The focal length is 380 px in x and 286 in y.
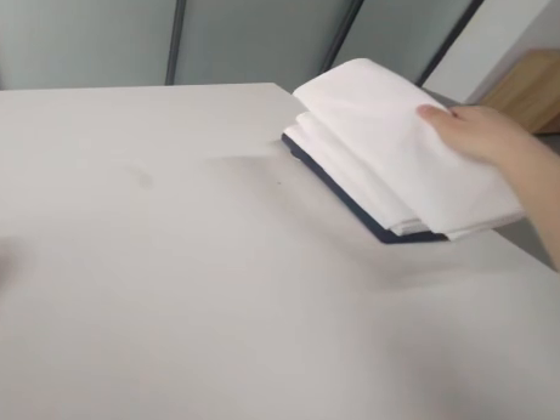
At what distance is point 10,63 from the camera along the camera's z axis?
1.447 m

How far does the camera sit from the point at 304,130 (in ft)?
2.329

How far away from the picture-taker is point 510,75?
2.949 meters

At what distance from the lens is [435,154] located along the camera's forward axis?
505 millimetres

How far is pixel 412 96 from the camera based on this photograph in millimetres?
530

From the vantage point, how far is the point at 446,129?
49.5 centimetres

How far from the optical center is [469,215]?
50.1 centimetres

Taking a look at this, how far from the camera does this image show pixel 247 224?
22.51 inches
